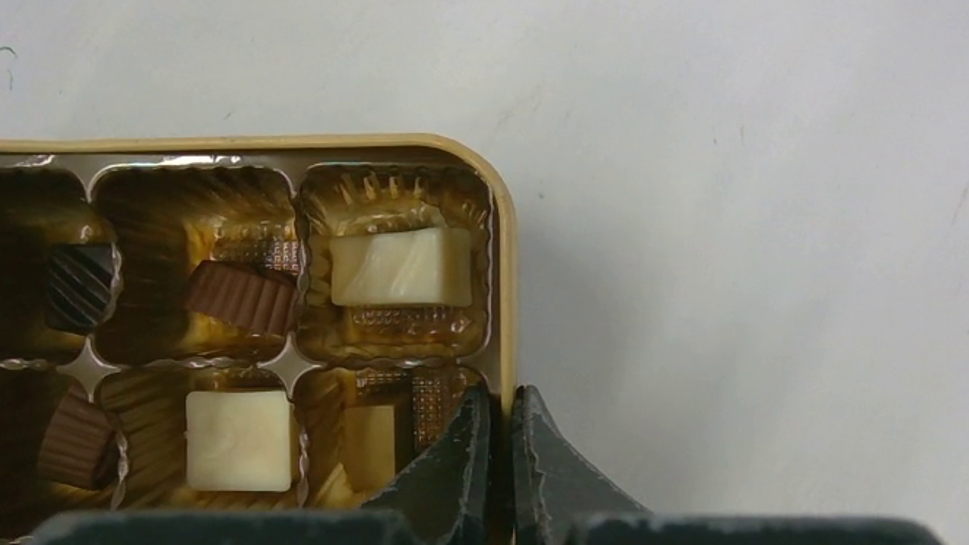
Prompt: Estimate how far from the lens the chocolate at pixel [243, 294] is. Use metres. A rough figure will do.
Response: 0.17 m

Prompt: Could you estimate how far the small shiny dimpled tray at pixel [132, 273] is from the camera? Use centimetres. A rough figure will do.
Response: 17 cm

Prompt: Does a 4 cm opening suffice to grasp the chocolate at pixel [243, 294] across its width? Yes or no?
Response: Yes

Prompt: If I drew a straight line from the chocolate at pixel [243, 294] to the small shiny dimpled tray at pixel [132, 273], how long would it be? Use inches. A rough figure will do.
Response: 1 in

